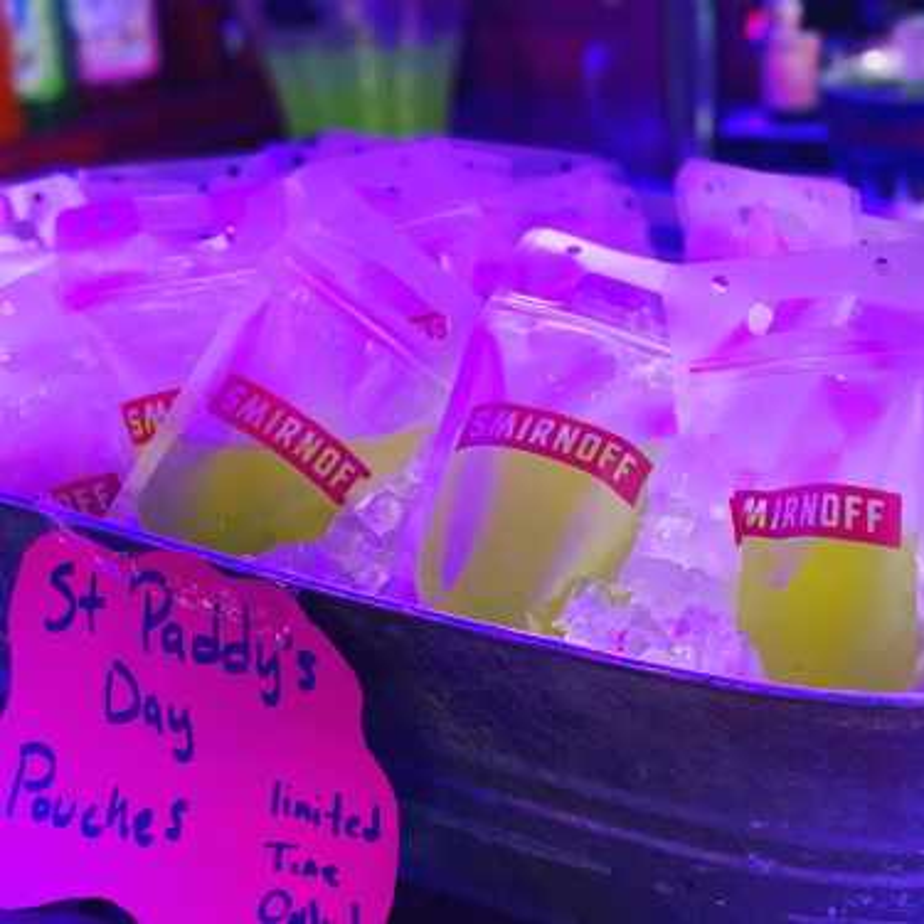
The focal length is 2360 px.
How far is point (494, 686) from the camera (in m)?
1.007
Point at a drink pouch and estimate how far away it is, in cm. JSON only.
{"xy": [816, 449], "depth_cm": 106.7}
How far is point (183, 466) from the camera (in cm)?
117.5
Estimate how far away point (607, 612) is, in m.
1.062
